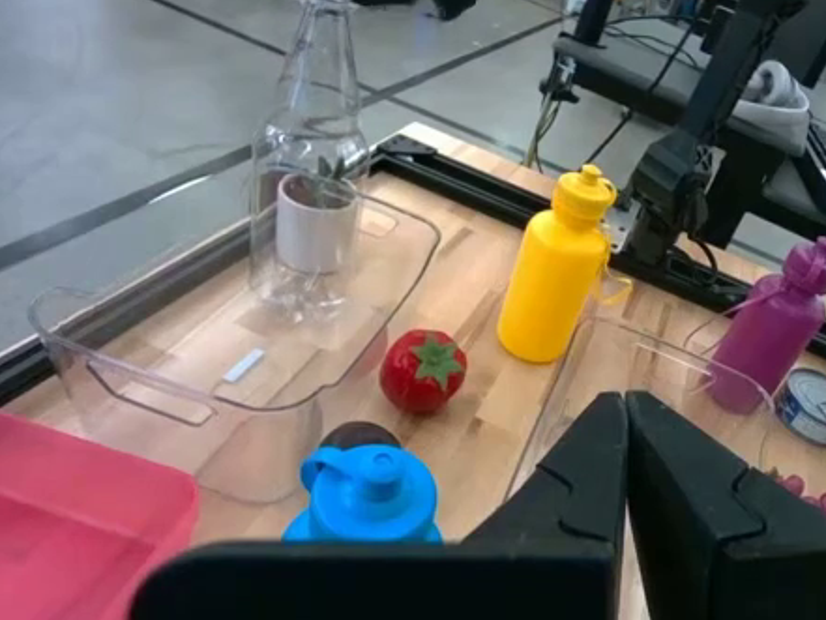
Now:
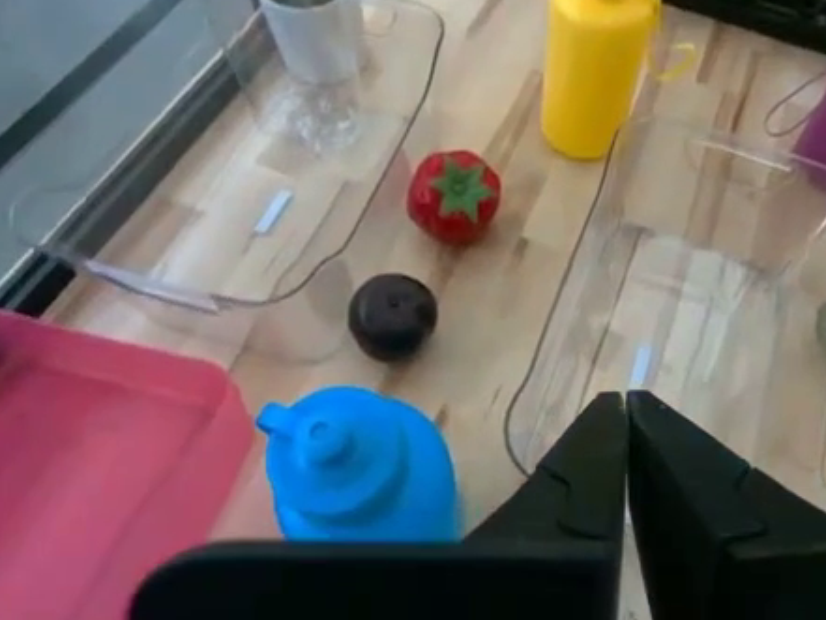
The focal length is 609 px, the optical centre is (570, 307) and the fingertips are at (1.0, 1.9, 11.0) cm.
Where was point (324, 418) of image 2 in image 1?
[384, 452]
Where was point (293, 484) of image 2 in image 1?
[340, 511]
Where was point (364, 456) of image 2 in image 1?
[406, 496]
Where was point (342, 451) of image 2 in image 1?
[393, 484]
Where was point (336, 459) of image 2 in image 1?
[384, 494]
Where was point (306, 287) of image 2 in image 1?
[305, 405]
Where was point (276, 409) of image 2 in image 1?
[328, 449]
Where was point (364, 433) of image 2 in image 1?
[408, 476]
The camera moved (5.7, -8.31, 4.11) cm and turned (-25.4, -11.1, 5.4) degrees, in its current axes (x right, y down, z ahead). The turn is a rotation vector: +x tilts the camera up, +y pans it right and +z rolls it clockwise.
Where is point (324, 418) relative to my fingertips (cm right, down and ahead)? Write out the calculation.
In image 1: (384, 452)
Lens distortion: small
With the camera's turn undone = (384, 452) rotated by (25.4, 11.1, -5.4) degrees = (511, 187)
Disparity in y = 187 − 418 = -231 px
Pixels from centre = 187 − 307 = -120 px
Depth = (focal length × move down − pixels from centre × move ahead) / disparity = (609 × (-8.31) − (-120) × 4.11) / (-231) = (-5060.79 − (-493.2)) / (-231) = -4567.59 / (-231) = 19.8 cm
Right of the camera = (x − centre x) × depth / focal length = (324 − 570) × 19.8 / 609 = -8.0 cm
Down from the camera = (y − centre y) × depth / focal length = (418 − 307) × 19.8 / 609 = 3.6 cm
Offset = (right, down, depth) − fingertips = (-8.0, 3.6, 19.8) − (1.0, 1.9, 11.0) = (-9.0, 1.7, 8.8) cm
Between the fingers? no
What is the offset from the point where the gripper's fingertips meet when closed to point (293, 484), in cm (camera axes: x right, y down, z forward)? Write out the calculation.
In image 1: (340, 511)
Lens distortion: small
With the camera's turn undone = (340, 511) rotated by (25.4, 11.1, -5.4) degrees = (482, 244)
Disparity in y = 244 − 484 = -240 px
Pixels from centre = 244 − 307 = -63 px
Depth = (focal length × move down − pixels from centre × move ahead) / disparity = (609 × (-8.31) − (-63) × 4.11) / (-240) = (-5060.79 − (-258.93)) / (-240) = -4801.86 / (-240) = 20.0 cm
Right of the camera = (x − centre x) × depth / focal length = (293 − 570) × 20.0 / 609 = -9.1 cm
Down from the camera = (y − centre y) × depth / focal length = (484 − 307) × 20.0 / 609 = 5.8 cm
Offset = (right, down, depth) − fingertips = (-9.1, 5.8, 20.0) − (1.0, 1.9, 11.0) = (-10.1, 3.9, 9.0) cm
Between the fingers? no
